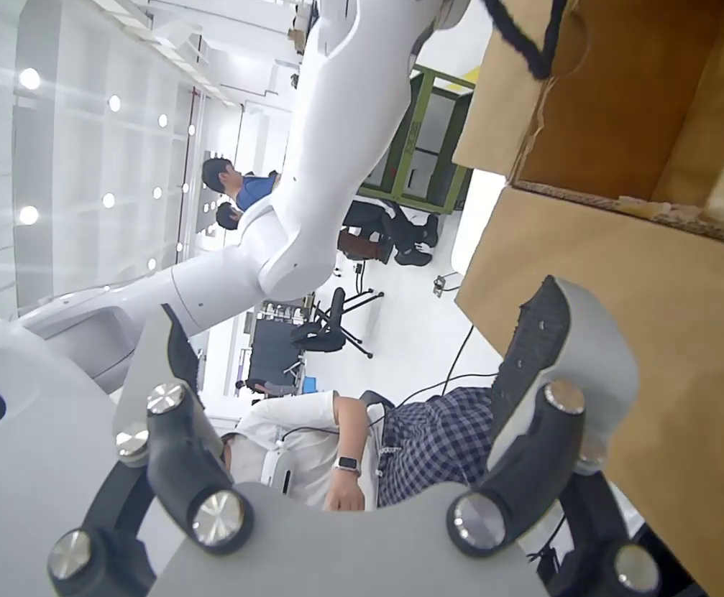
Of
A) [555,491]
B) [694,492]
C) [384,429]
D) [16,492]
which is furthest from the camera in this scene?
[384,429]

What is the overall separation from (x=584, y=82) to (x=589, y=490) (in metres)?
0.337

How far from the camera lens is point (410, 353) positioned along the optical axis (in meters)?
2.432

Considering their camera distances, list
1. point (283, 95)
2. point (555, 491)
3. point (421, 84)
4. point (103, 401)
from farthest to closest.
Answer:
1. point (283, 95)
2. point (421, 84)
3. point (103, 401)
4. point (555, 491)

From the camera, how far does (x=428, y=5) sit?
0.180 m

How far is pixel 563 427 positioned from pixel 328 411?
38.25 inches

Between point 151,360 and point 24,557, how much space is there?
17.3 centimetres

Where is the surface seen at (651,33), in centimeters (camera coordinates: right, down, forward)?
(25.1, -22.9, 26.1)

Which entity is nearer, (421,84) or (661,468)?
(661,468)

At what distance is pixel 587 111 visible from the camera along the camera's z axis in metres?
0.287

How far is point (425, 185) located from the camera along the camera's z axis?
198.7cm

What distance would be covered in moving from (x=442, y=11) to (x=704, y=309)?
0.207 m

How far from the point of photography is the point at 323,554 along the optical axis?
0.056m

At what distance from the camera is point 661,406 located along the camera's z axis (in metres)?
0.150

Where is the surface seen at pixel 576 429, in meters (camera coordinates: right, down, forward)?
(0.044, 0.027, 0.069)

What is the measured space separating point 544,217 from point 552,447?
0.220 meters

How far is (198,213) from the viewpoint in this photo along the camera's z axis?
239.08 inches

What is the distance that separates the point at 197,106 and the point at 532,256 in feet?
23.016

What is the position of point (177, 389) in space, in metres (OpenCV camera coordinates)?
(-0.044, 0.022, 0.082)

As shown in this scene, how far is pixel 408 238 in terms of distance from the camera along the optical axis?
219.6cm

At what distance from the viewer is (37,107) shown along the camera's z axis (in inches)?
135.15

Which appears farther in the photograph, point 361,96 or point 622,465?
point 361,96

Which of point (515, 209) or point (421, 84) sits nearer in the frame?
point (515, 209)
